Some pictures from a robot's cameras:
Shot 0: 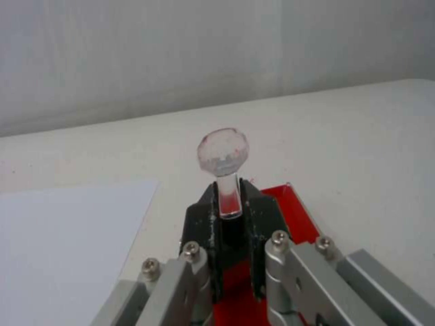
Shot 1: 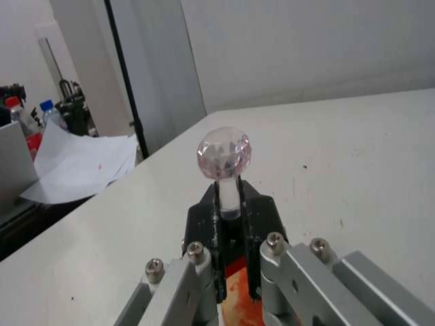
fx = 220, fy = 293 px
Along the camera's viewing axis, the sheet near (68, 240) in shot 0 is 22.2 cm out.
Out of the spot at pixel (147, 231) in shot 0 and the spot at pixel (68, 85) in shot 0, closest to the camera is the spot at pixel (147, 231) in shot 0.
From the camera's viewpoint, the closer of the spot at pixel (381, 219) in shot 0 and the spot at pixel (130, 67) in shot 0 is the spot at pixel (381, 219) in shot 0.
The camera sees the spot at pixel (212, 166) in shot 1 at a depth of 11.2 cm.
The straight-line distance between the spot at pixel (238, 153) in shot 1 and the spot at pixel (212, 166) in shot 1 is 1.4 cm.
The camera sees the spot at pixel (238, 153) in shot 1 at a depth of 11.0 cm.
